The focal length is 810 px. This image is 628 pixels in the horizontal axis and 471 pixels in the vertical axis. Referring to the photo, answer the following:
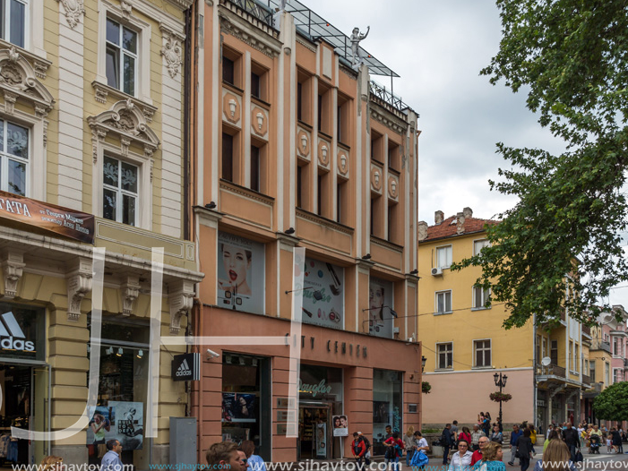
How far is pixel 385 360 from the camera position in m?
31.8

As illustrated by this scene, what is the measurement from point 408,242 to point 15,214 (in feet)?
66.6

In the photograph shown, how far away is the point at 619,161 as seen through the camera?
2048 centimetres

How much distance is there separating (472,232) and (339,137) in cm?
2156

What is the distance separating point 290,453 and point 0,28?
1523 cm

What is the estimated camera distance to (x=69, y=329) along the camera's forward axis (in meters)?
19.1

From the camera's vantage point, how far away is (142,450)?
21.1 m

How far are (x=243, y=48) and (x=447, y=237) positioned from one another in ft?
93.8

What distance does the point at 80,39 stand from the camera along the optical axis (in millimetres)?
20364

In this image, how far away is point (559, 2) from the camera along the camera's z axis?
21753mm

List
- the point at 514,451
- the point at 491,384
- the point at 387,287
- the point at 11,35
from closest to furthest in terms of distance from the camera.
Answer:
1. the point at 11,35
2. the point at 514,451
3. the point at 387,287
4. the point at 491,384

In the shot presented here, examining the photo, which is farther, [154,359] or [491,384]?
[491,384]

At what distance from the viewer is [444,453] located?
3050 cm

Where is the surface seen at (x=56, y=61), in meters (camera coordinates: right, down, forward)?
(-6.23, -4.22, 19.66)

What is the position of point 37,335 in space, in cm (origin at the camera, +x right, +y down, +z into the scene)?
(-638, 230, 1872)

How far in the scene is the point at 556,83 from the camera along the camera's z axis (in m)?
21.0

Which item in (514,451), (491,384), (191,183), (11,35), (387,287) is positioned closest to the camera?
(11,35)

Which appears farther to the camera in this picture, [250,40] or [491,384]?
[491,384]

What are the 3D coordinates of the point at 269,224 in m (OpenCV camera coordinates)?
(-1.45, -0.36, 26.33)

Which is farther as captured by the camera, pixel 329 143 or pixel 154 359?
pixel 329 143

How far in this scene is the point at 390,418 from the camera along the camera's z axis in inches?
1263

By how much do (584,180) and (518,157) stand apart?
3.62 meters

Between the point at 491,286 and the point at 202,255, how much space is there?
8.49 m
